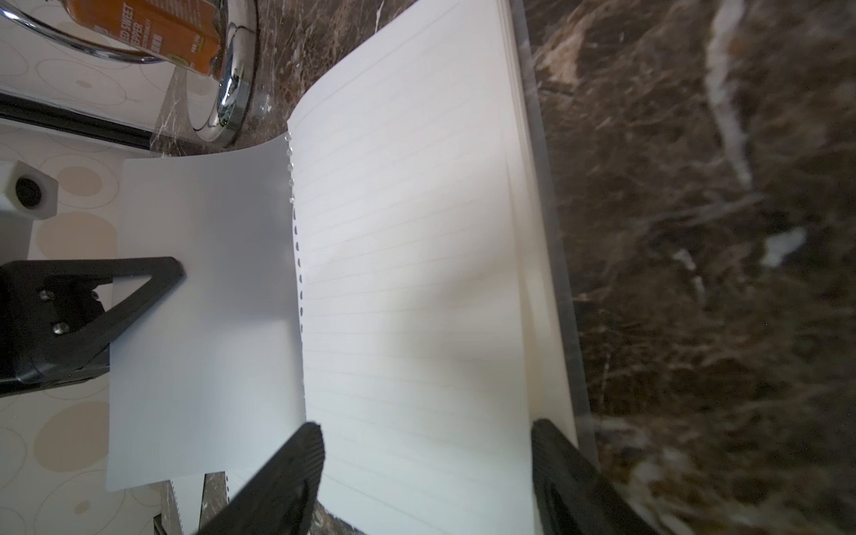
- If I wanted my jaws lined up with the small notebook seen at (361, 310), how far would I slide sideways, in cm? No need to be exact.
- 3 cm left
